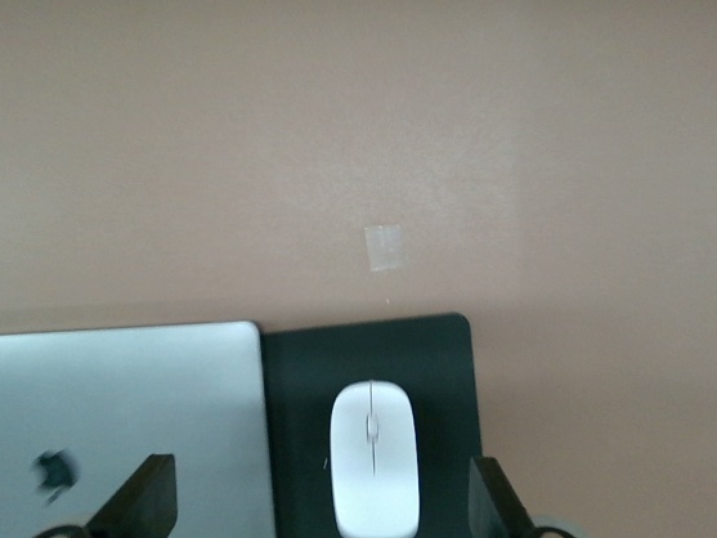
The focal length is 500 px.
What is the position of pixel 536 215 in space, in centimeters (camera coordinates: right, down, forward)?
(12.1, -3.6, 34.0)

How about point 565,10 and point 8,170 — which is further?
point 8,170

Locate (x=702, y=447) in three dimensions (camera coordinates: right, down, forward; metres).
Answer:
(0.237, 0.123, 0.340)

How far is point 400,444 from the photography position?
33.3cm

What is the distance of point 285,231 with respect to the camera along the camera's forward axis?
1.142 feet

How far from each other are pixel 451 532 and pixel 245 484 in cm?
14.9

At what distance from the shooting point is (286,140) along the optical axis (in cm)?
34.6

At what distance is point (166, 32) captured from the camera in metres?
0.347

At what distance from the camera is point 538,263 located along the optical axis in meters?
0.341

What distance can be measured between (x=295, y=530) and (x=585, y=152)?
332 mm

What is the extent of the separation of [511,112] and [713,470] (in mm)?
283

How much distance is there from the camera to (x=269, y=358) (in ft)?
1.148

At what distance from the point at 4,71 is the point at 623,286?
1.505 ft

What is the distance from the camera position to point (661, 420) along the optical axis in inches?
13.41

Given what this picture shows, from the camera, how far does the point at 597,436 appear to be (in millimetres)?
343
